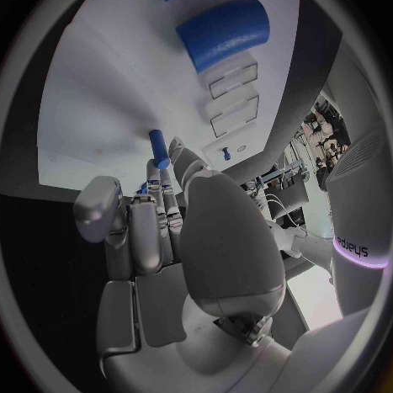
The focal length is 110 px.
From the lens, pixel (253,160) is about 0.392 m away.
The camera sees the small blue peg located at (158,147) at a depth of 0.115 m.
A string stretched from pixel (147,106) to the small blue peg located at (158,147) would measure 0.039 m.
Of pixel (219,75) and pixel (115,137), the one with the larger depth is pixel (115,137).
